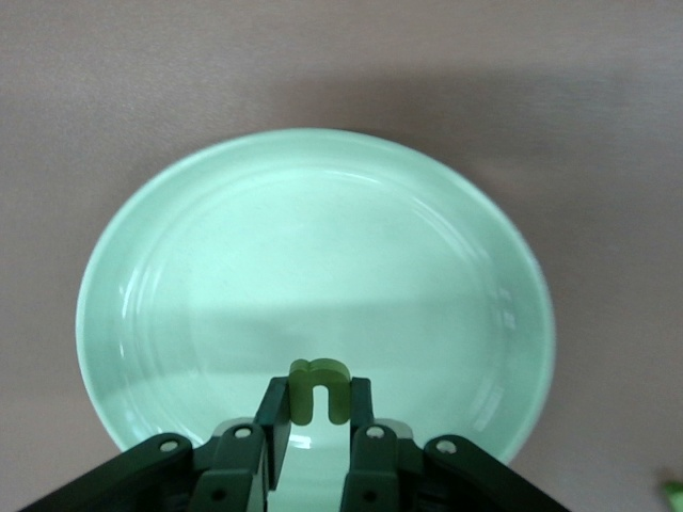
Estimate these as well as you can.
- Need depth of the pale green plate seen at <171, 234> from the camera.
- about 17.3cm
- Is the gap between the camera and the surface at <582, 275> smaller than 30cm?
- yes
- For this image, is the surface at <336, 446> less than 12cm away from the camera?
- no
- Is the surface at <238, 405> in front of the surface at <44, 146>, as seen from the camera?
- no
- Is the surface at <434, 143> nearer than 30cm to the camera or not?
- yes
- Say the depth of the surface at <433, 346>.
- about 19.7cm
